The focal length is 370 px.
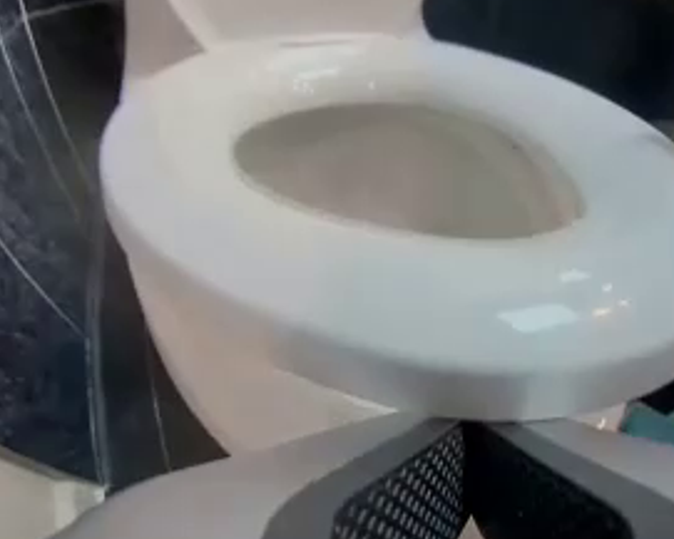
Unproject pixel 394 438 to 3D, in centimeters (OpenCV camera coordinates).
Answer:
(1.3, 4.3, 9.4)

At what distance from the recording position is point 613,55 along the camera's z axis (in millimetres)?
631

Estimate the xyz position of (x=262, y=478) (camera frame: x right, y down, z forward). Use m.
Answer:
(-0.018, 0.046, 0.083)

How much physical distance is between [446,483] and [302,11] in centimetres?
46.9

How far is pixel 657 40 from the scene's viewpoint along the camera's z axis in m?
0.505

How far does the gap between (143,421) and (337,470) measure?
61.2cm

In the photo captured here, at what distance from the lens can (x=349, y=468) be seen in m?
0.084

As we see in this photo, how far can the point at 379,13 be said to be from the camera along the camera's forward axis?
1.341 feet

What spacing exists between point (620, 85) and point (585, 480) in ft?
3.190

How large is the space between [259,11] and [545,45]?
781mm

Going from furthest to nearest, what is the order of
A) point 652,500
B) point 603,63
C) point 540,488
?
point 603,63 > point 540,488 > point 652,500

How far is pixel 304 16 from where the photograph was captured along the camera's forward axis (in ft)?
1.297

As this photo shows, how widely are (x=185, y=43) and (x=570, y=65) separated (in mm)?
894

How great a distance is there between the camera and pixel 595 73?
699 mm

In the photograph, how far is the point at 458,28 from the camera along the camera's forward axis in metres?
0.705

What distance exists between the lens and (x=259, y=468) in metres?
0.087

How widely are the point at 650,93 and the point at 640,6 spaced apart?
0.675 feet

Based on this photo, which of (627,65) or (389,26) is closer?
(389,26)

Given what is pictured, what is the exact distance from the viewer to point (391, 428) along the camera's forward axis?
0.099 m

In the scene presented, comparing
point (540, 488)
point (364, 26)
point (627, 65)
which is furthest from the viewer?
point (627, 65)

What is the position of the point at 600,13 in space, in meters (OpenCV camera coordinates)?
(0.588, -0.613, 0.608)
